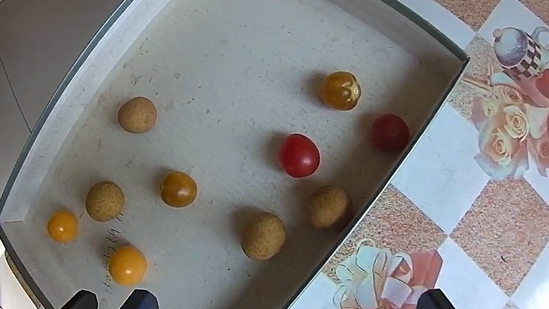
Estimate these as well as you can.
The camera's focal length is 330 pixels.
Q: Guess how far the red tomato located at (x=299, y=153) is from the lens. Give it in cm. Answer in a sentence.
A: The depth of the red tomato located at (x=299, y=153) is 17.6 centimeters.
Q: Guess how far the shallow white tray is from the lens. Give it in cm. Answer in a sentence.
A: The depth of the shallow white tray is 20.5 centimeters.
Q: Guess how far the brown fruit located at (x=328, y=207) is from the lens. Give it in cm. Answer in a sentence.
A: The depth of the brown fruit located at (x=328, y=207) is 16.6 centimeters.
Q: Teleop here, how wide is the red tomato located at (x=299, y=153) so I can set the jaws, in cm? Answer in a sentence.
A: The real width of the red tomato located at (x=299, y=153) is roughly 2.3 centimeters.
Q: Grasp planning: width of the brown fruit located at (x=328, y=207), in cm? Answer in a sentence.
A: Edge to edge, the brown fruit located at (x=328, y=207) spans 2.3 centimeters.
